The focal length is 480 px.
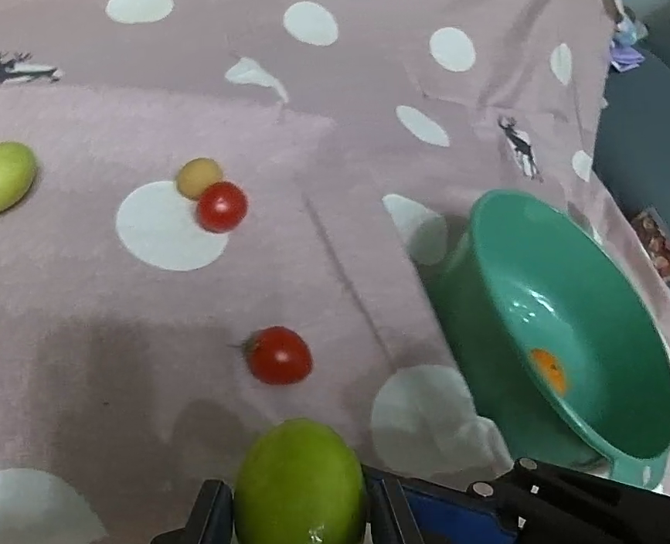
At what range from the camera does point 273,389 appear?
8.93 inches

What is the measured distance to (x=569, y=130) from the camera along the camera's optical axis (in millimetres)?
681

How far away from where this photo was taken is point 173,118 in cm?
29.8

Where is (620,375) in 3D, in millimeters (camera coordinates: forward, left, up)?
(334, -236, -73)

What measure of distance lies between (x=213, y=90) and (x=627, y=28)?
2.770 feet

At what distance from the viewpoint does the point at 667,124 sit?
73.0cm

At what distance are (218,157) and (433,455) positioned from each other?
232mm

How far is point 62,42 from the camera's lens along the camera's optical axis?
1.118 ft

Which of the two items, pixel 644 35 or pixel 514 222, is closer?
pixel 514 222

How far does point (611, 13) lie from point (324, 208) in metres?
0.696

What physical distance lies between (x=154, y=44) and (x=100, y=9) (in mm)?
92

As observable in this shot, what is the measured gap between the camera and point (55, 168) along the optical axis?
0.251m

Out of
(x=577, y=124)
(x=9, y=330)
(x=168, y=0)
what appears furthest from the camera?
(x=577, y=124)

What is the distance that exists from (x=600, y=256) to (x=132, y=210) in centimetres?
34.7

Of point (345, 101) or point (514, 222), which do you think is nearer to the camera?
point (514, 222)

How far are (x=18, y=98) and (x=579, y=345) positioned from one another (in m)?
0.457

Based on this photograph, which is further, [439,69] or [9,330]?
[439,69]

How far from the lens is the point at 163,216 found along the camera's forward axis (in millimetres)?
268

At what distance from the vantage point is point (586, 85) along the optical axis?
0.667m

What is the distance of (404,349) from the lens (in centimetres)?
25.2

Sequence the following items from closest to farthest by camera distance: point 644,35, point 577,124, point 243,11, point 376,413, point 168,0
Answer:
1. point 376,413
2. point 168,0
3. point 243,11
4. point 577,124
5. point 644,35

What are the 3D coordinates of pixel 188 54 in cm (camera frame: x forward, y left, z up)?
(39.4, 12.9, 20.7)

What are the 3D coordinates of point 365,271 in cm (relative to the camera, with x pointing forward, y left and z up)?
(28.2, -1.8, 0.0)
